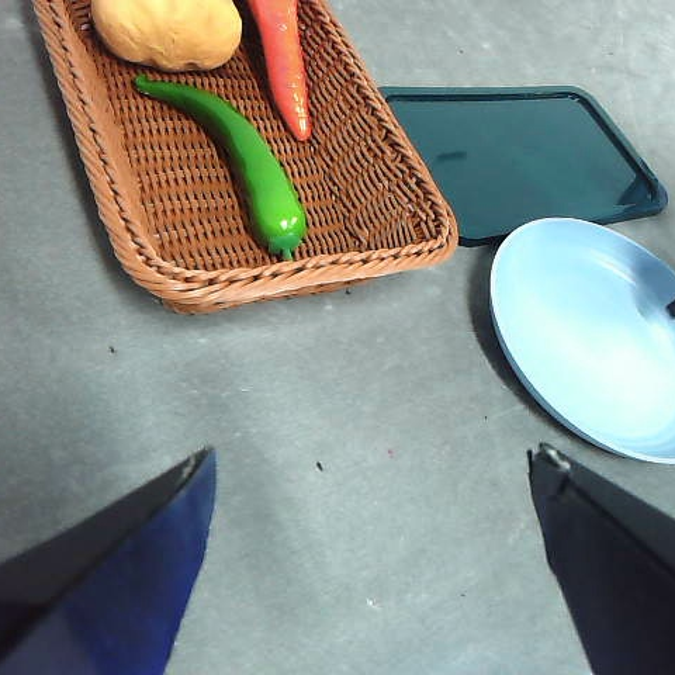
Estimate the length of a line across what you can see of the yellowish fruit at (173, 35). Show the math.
True size ≈ 8.9 cm
Edge pixels: (99, 35), (241, 35)
Apparent size = 241 - 99 = 142 px
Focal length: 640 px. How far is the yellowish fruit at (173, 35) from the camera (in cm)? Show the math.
Distance from the camera = focal length · true size / apparent size = 640 · 8.9 / 142 = 40.1 cm
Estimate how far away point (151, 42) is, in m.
0.41
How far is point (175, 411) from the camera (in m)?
0.33
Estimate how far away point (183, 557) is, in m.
0.11
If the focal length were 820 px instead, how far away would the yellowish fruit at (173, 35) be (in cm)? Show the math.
Distance from the camera = focal length · true size / apparent size = 820 · 8.9 / 142 = 51.4 cm
